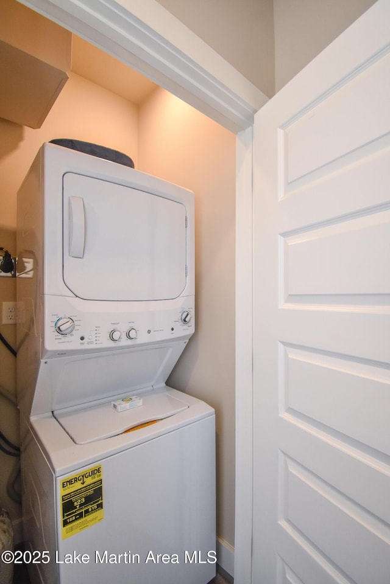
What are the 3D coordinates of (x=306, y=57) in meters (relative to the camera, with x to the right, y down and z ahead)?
(0.51, -1.09, 1.24)

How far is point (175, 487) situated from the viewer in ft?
4.27

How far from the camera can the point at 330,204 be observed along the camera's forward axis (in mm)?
896

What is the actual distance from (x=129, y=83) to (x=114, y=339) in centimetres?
209

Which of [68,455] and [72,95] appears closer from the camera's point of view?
[68,455]

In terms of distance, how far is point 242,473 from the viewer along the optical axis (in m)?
1.33

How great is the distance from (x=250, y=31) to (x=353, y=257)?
48.5 inches

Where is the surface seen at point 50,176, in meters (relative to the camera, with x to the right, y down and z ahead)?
(-0.60, -0.48, 1.10)

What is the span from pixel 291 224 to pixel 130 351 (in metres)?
1.01

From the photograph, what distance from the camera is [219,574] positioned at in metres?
1.57

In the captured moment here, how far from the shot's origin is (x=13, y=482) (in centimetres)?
175

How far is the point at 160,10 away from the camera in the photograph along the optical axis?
87cm

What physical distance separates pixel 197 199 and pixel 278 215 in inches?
33.0

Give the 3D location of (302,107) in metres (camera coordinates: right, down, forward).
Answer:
(0.40, -0.68, 0.99)

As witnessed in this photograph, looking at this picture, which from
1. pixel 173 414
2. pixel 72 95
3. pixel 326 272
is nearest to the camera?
pixel 326 272

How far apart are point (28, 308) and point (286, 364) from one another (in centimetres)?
125

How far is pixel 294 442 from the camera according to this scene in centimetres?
103

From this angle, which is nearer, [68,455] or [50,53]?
[68,455]

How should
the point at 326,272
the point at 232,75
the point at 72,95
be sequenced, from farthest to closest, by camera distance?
the point at 72,95 → the point at 232,75 → the point at 326,272

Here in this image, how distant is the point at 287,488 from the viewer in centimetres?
107

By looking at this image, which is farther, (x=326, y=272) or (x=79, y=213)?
(x=79, y=213)

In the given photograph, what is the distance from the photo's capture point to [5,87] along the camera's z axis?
1.43m

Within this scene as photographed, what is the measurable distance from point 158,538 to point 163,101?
2758 millimetres
